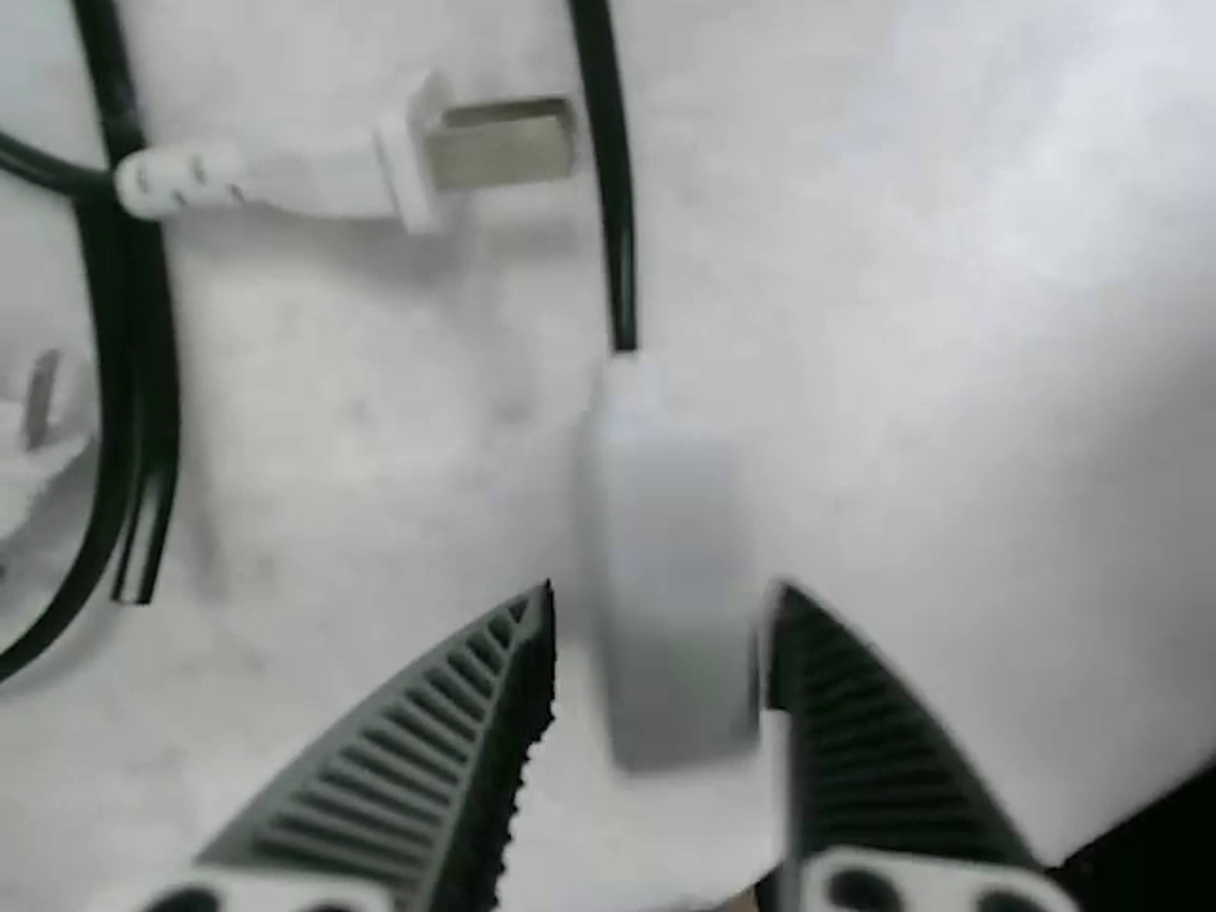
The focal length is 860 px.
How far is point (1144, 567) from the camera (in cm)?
14.4
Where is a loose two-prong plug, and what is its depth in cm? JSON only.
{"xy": [363, 171], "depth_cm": 9.4}
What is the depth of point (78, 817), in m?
0.17
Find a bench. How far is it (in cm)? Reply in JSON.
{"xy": [988, 285], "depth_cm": 11.9}
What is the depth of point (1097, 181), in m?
0.11
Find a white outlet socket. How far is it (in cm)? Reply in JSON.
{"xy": [665, 515], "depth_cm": 12.1}
